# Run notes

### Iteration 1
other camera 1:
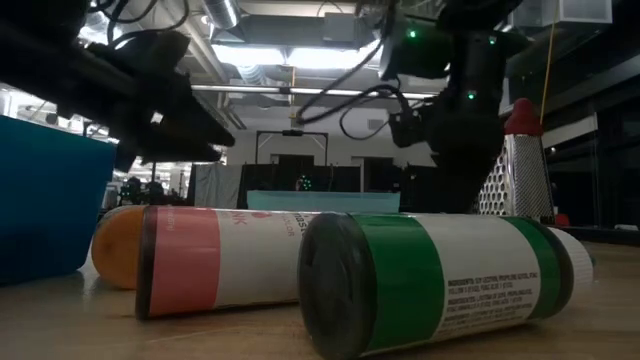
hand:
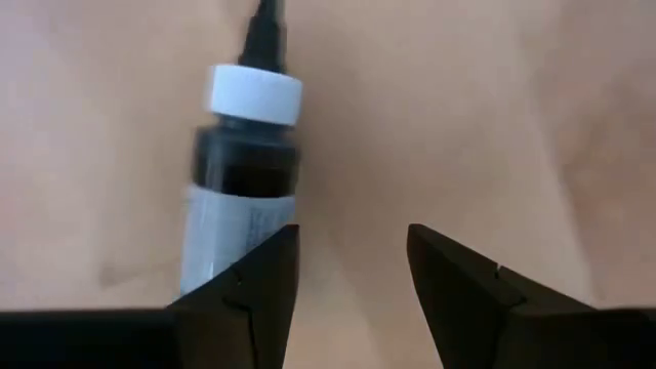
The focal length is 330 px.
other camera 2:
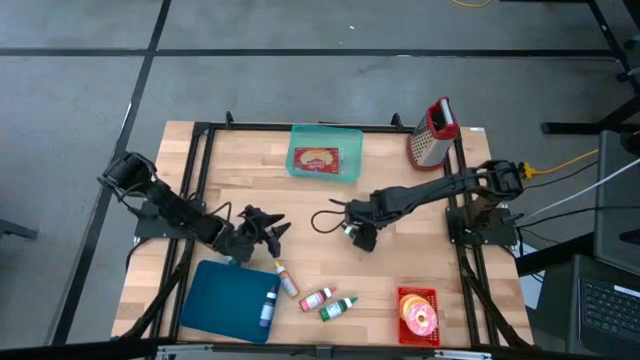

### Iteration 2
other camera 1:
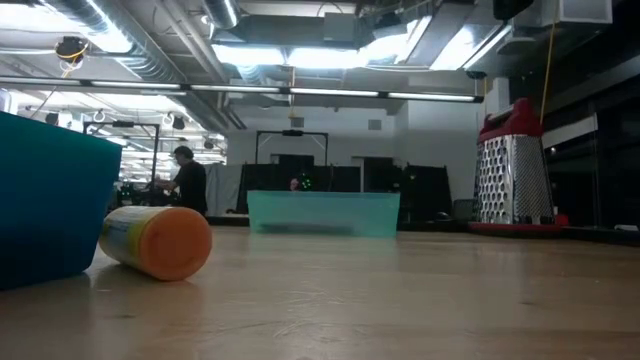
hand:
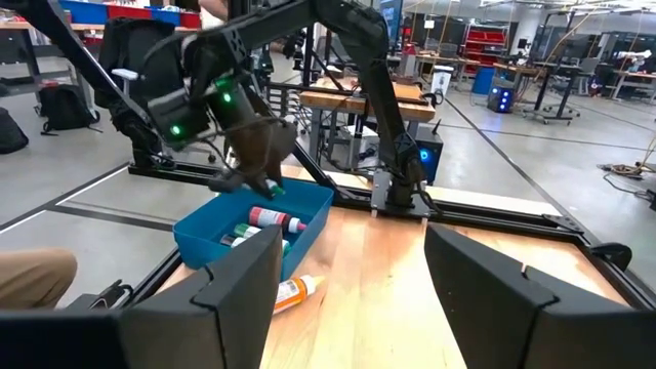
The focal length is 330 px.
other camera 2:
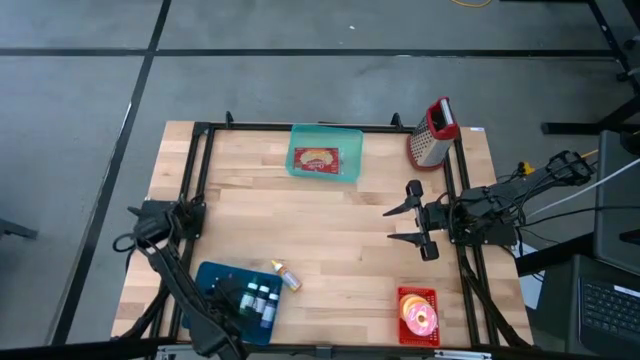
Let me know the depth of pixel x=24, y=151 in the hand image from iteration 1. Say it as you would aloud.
five inches
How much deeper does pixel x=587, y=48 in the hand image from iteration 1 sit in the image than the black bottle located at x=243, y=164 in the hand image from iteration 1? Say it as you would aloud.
one inch
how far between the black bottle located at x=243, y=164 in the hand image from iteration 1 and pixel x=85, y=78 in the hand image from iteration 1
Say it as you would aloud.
three inches
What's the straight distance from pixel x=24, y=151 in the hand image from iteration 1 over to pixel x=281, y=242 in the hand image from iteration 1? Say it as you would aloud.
four inches
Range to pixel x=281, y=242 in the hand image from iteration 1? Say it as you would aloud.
three inches
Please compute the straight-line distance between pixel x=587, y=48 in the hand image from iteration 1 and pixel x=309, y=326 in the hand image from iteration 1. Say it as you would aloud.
six inches
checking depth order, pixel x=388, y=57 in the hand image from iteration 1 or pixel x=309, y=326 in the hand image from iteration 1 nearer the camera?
pixel x=388, y=57 in the hand image from iteration 1
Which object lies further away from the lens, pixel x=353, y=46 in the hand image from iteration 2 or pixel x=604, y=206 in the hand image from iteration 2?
pixel x=604, y=206 in the hand image from iteration 2
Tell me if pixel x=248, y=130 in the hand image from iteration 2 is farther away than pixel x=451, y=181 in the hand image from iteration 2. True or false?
false
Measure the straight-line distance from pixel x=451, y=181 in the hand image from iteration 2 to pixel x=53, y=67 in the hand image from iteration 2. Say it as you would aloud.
one hundred seventy-eight inches
